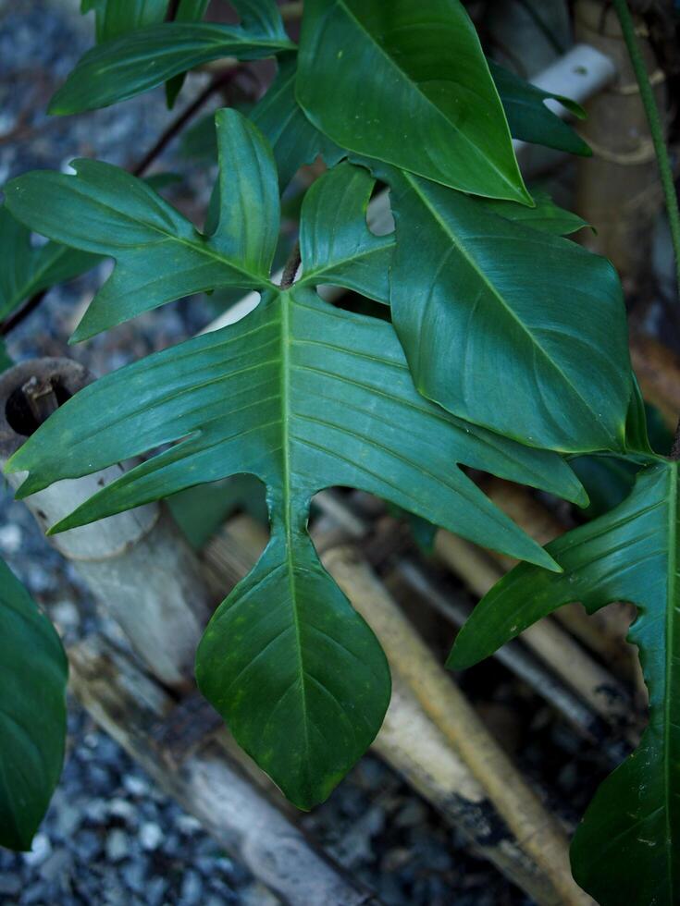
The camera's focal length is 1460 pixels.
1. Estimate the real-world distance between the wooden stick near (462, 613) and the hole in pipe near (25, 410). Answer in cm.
46.1 centimetres
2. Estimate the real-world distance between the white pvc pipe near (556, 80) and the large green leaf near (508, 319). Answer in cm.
43.1 centimetres
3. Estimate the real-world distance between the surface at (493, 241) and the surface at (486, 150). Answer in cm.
5.4 centimetres
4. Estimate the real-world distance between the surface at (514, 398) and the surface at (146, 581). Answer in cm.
35.6 centimetres
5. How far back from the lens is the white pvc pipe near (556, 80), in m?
1.166 metres
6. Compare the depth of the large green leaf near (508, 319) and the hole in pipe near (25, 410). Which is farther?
the hole in pipe
